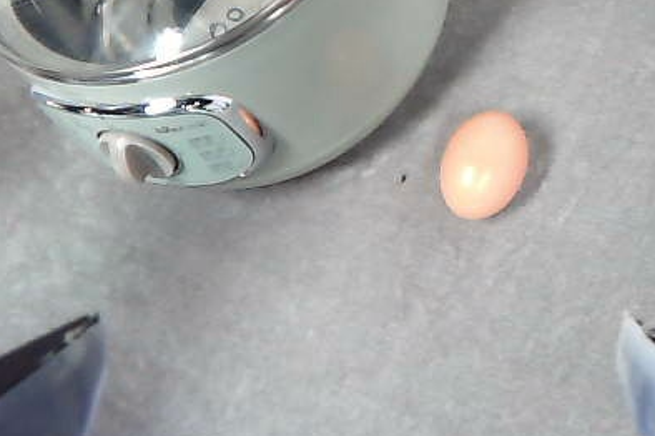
From the wrist cam's viewpoint, getting the tool on the pot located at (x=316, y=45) means going up.
The distance between the lens and the pot is 33.8 centimeters.
The side-to-side move that centers the gripper on the pot is 2.8 centimeters left.
